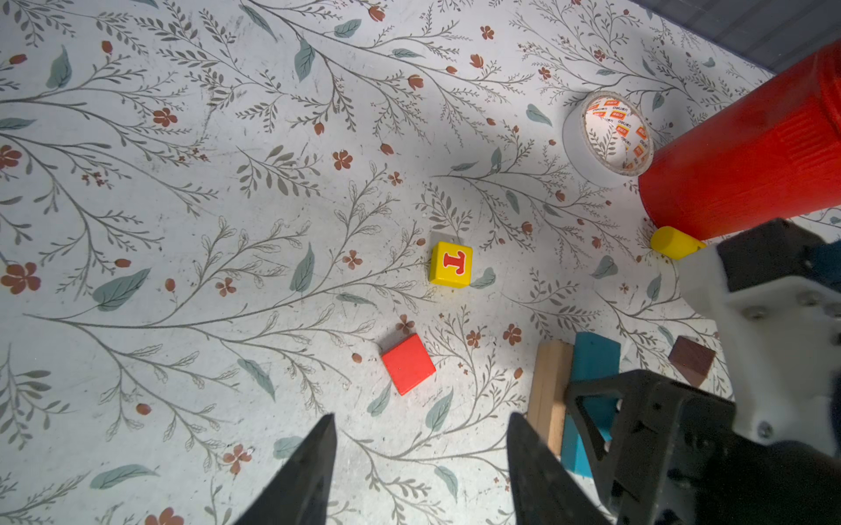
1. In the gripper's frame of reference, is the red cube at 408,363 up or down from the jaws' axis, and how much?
6.7 cm down
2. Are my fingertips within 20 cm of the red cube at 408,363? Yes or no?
Yes
